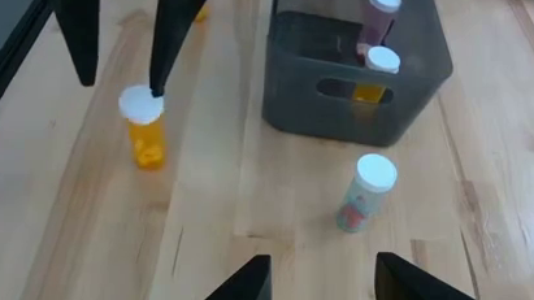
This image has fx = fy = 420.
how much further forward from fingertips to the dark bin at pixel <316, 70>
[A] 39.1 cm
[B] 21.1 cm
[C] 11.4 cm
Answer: [B]
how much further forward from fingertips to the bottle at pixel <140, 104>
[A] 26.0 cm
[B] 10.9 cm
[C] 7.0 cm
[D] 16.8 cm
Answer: [D]
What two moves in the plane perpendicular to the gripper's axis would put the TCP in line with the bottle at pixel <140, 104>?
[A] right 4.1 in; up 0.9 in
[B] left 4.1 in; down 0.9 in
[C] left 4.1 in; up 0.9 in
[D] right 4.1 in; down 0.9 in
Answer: [C]
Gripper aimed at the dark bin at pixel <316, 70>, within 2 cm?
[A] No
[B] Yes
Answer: [A]
